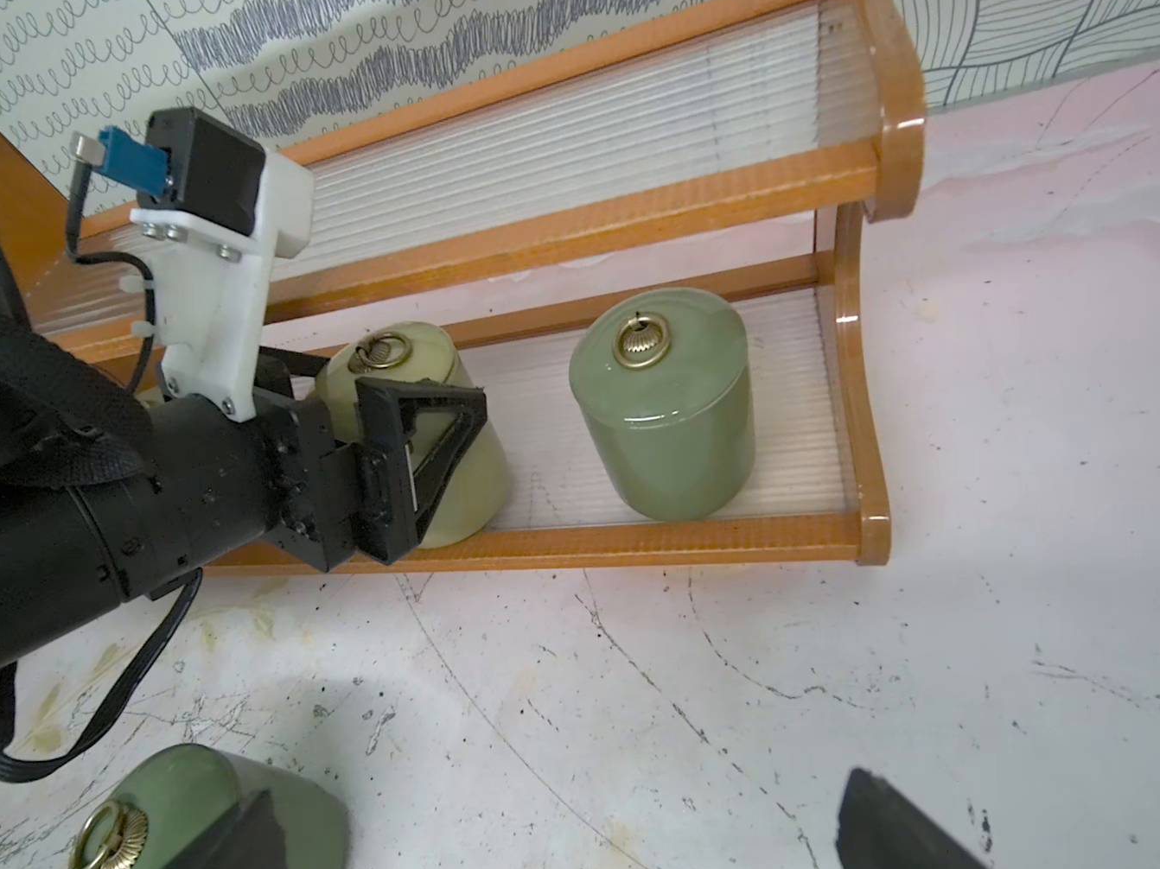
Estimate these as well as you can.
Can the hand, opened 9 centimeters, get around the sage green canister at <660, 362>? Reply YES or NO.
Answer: YES
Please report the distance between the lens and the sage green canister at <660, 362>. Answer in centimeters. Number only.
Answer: 22.7
